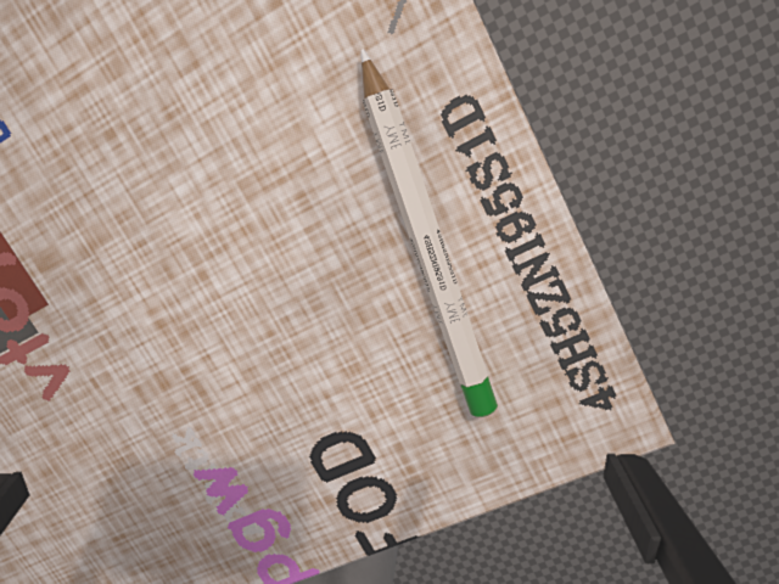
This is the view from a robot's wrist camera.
Relative to my gripper, is the pencil on the left or the right? Answer in JSON. -> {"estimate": "right"}
As viewed from the wrist camera, by how much is the pencil above or below the gripper's line in millimetres? Answer in JSON. Use signs: + is up. -> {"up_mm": 7}
How far are the gripper fingertips from the surface at column 150, row 243 in millimetres? Answer in JSON. -> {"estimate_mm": 145}
What's the distance from the claw tips to the surface at column 489, row 497 in millimetres? Answer in JSON. -> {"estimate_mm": 143}
How far ahead of your fingertips is the pencil, counting only the way the gripper faces in millimetres? Answer in JSON. -> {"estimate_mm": 103}
